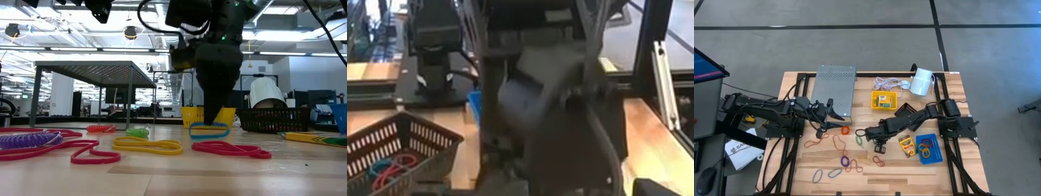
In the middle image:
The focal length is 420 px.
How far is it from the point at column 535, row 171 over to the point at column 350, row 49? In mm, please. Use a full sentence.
In the real scene, the point at column 535, row 171 and the point at column 350, row 49 are separated by 2043 mm, point to point.
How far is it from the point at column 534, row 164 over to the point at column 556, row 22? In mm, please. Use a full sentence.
In the real scene, the point at column 534, row 164 and the point at column 556, row 22 are separated by 99 mm, point to point.
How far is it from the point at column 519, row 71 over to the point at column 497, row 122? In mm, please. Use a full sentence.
In the real scene, the point at column 519, row 71 and the point at column 497, row 122 are separated by 51 mm, point to point.
